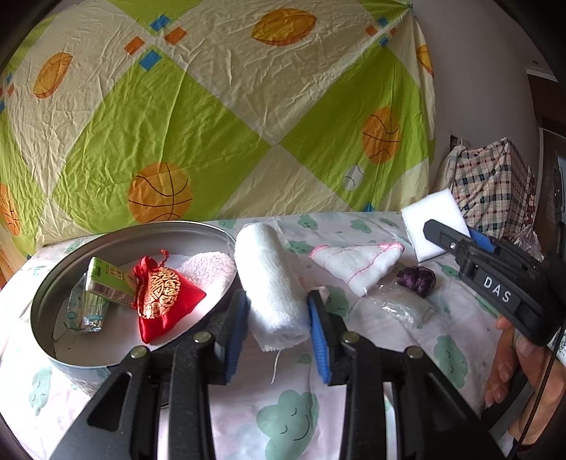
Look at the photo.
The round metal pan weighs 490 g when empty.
Prompt: Guess how far the red pouch at pixel (163, 297) is from the lens. Tell me briefly.
Response: It's about 19.0 centimetres away.

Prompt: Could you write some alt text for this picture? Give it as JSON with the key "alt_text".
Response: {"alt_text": "Black robot grippers over a table with a white rolled towel, a round metal pan holding a red pouch and a small green box, and a green and white basketball-print sheet behind."}

Prompt: The red pouch at pixel (163, 297) is how far from the purple scrunchie at pixel (417, 280)? Tell me briefly.
Response: I'd say 30.7 centimetres.

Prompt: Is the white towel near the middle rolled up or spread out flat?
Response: The white towel is rolled up.

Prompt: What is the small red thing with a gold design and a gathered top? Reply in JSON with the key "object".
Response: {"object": "drawstring pouch"}

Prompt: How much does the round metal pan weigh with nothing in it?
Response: 490 g

Prompt: Tell me the distance from the viewpoint to the fluffy white cloth at pixel (209, 271). Tell me briefly.
Response: 24.2 centimetres, roughly.

